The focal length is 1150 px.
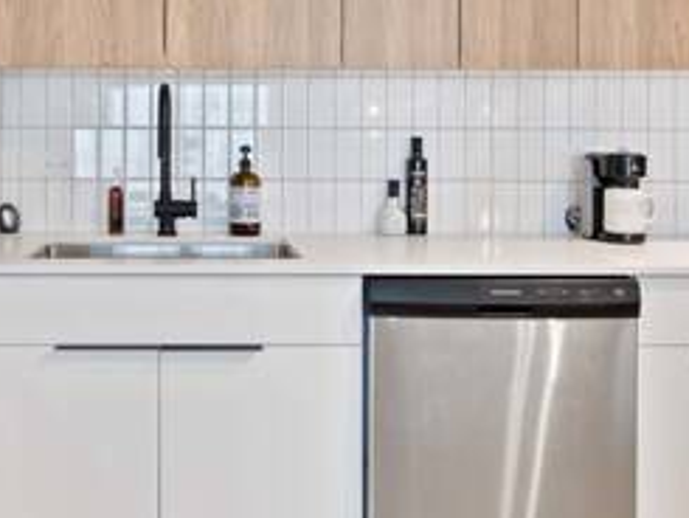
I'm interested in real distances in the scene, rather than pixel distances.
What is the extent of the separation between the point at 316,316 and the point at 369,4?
0.83 meters

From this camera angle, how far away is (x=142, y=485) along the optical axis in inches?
102

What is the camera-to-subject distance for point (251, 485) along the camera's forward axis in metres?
2.65

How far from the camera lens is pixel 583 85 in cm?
338

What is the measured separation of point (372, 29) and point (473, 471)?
3.59ft

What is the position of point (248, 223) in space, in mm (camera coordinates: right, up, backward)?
(-268, 99, -3195)

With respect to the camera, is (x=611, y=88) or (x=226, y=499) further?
(x=611, y=88)

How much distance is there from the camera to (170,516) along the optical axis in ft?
8.60

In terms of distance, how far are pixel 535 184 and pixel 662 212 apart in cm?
37

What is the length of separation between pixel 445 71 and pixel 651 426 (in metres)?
1.11

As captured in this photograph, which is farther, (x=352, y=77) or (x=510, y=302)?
(x=352, y=77)

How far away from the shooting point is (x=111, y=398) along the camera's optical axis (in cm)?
257

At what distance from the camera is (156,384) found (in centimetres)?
258

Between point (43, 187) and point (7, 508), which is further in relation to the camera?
point (43, 187)

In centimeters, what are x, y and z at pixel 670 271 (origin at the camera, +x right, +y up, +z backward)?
(72, -2, -271)

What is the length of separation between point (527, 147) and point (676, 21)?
0.57m

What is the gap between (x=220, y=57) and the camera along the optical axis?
287 cm

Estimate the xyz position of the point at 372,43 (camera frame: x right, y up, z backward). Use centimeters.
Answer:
(7, 55, -292)

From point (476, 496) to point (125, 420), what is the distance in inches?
31.4

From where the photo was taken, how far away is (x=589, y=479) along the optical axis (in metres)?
2.72

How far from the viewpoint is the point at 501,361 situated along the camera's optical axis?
2.66 metres
